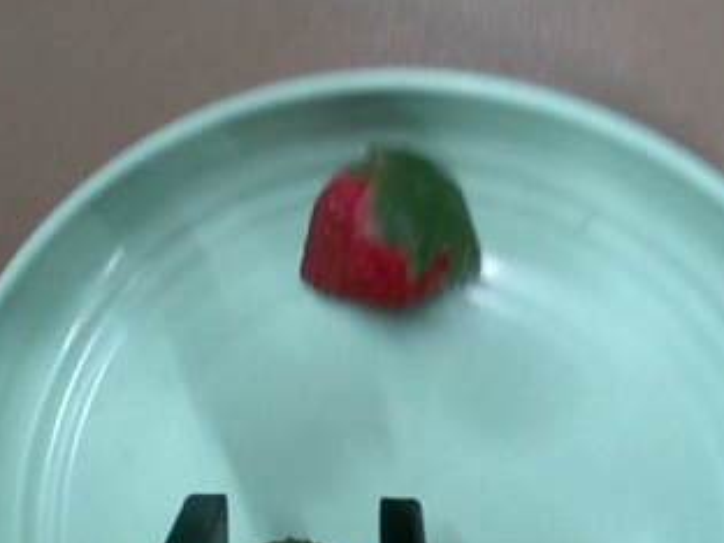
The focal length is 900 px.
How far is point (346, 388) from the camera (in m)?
0.194
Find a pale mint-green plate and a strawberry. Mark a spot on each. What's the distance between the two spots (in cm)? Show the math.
Pale mint-green plate: pixel (653, 430), depth: about 18.2 cm
Strawberry: pixel (388, 244), depth: about 16.9 cm
Offset across the image: about 6.6 cm
Depth offset = 18.2 - 16.9 = 1.3 cm
Distance = sqrt(offset across the image^2 + depth offset^2) = sqrt(6.6^2 + 1.3^2) = 6.7 cm
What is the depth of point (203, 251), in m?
0.194
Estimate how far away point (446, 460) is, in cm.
19.0
